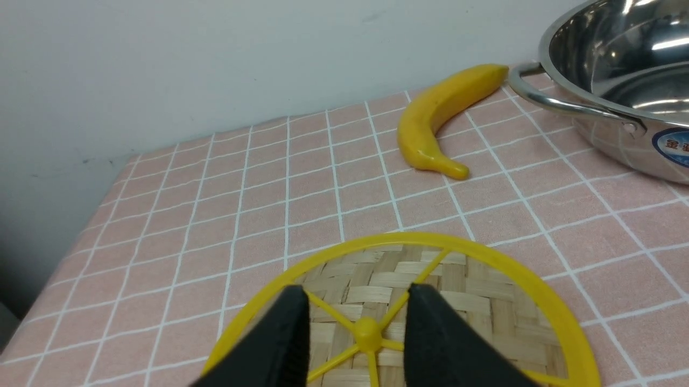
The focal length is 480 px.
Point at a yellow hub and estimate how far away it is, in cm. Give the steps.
Location: (367, 328)
Edges: (365, 316), (369, 351)
Apparent size = √((369 − 365)² + (351 − 316)²) = 35 px
True size ≈ 1.9 cm
Depth = focal length × true size / apparent size = 480 × 1.9 / 35 = 26.1 cm
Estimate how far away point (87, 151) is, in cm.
54.7
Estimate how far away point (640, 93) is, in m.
0.423
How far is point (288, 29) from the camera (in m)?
0.485
